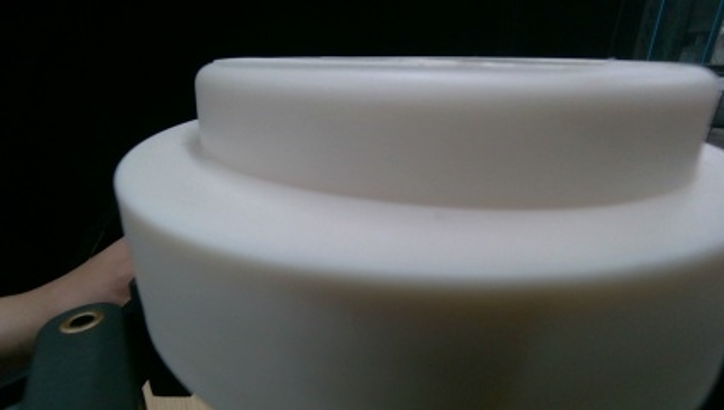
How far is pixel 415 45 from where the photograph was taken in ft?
4.17

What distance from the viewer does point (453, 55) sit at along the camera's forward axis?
4.450 feet

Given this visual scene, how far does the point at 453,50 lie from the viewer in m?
1.35

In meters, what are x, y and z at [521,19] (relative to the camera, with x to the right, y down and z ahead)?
(0.581, -0.670, 1.335)

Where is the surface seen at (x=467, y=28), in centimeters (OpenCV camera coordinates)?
(38.8, -64.7, 135.4)

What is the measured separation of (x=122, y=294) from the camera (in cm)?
23.0

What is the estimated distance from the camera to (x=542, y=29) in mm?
1291

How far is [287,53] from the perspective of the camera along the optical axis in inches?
40.88

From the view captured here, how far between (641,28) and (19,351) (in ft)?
5.17

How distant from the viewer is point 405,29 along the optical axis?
123.5cm

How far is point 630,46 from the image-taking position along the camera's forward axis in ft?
3.85

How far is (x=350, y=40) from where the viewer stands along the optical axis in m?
1.14

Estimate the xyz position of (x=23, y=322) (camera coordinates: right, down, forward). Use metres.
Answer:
(-0.201, 0.070, 0.219)
